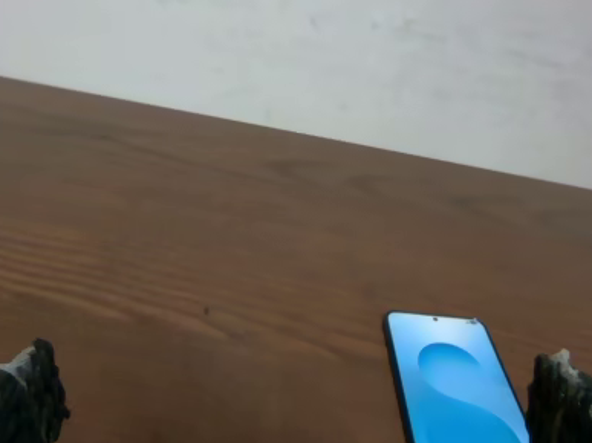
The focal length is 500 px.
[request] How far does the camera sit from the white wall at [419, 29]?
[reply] 53.7cm
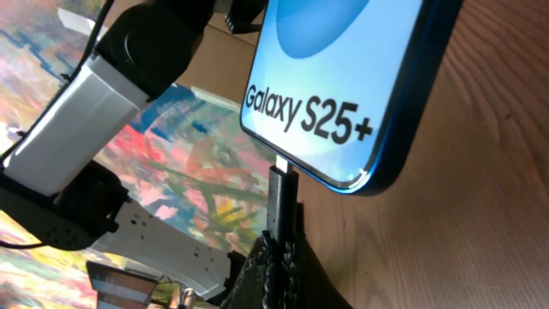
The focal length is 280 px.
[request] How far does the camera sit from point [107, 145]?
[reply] 108.5cm
